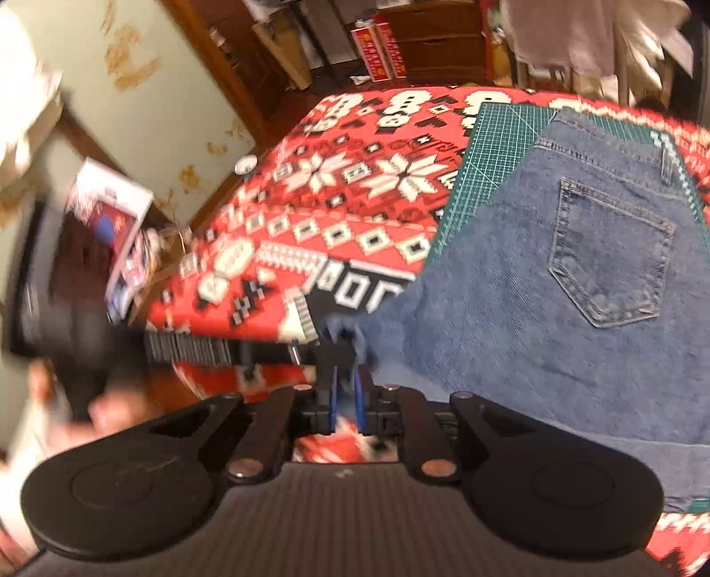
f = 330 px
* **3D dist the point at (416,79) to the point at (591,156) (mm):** 1677
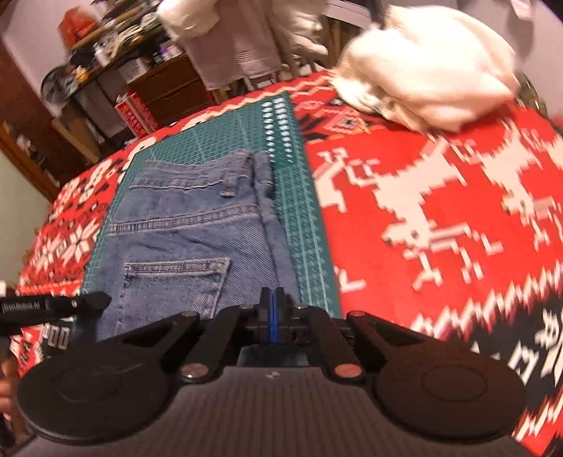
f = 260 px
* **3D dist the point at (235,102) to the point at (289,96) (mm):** 104
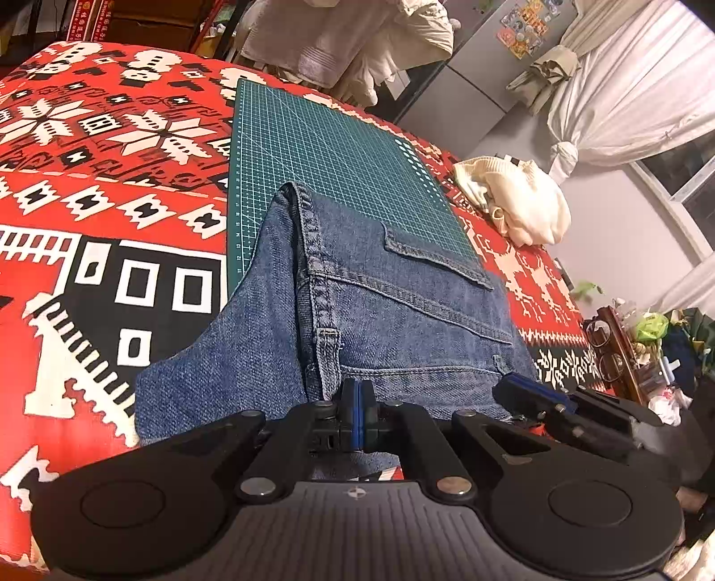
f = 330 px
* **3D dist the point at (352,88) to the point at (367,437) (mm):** 1014
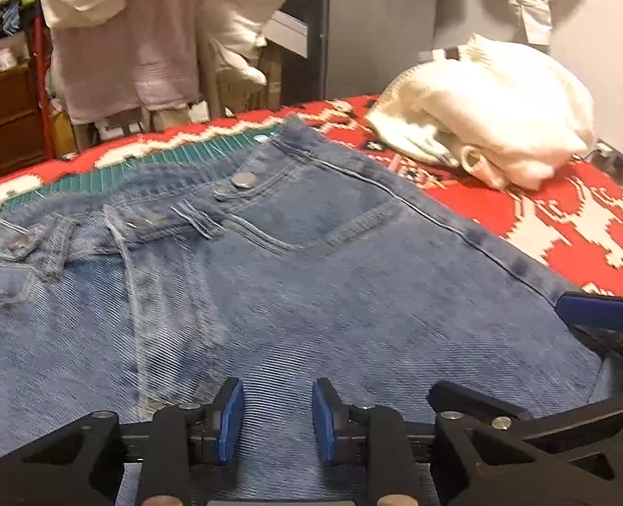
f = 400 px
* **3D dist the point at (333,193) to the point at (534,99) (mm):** 215
